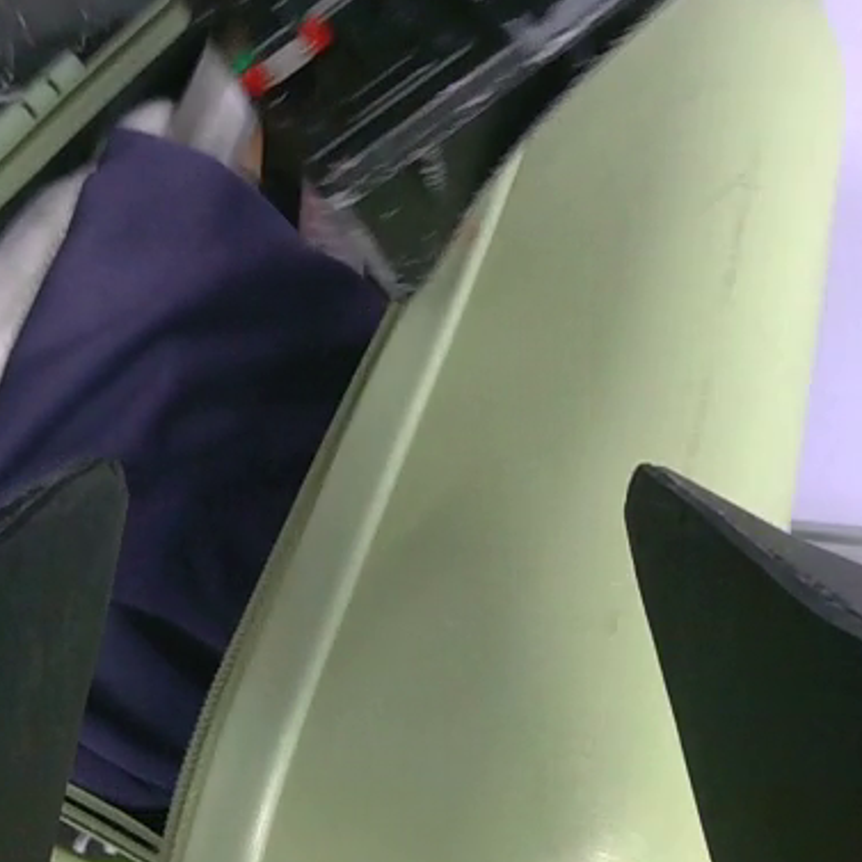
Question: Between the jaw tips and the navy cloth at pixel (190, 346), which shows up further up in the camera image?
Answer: The navy cloth at pixel (190, 346).

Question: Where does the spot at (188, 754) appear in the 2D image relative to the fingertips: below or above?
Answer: Below.

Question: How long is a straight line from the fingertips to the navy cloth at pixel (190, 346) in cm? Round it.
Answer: 25 cm.

